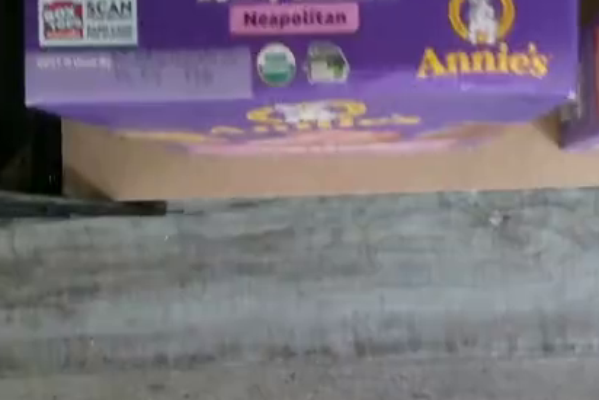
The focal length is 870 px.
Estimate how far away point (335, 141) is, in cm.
31.6
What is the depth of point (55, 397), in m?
0.490
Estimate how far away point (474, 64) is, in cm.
21.2
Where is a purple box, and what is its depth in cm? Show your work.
Location: (204, 35)
Edge pixels: (27, 38), (576, 31)
Span in the image = √((576 - 27)² + (38 - 31)²) = 549 px
Physical span ≈ 13.4 cm
Distance from the camera = focal length · physical span / span in the image = 870 · 13.4 / 549 = 21.2 cm
